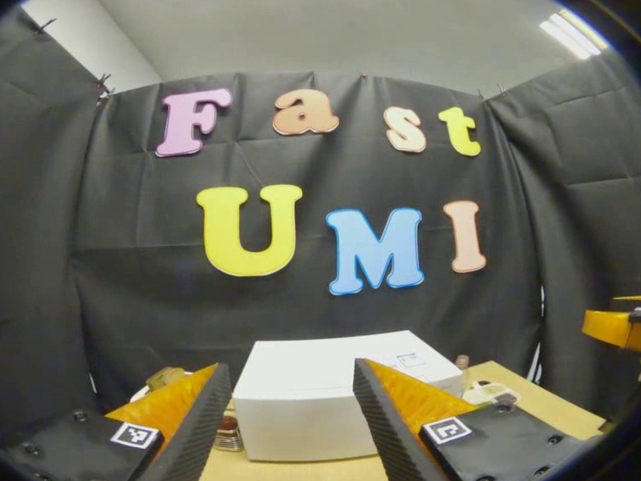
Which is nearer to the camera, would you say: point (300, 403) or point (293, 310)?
Point (300, 403).
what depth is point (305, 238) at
88.8 cm.
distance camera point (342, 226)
91.1 cm.
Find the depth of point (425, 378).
42.0 cm.
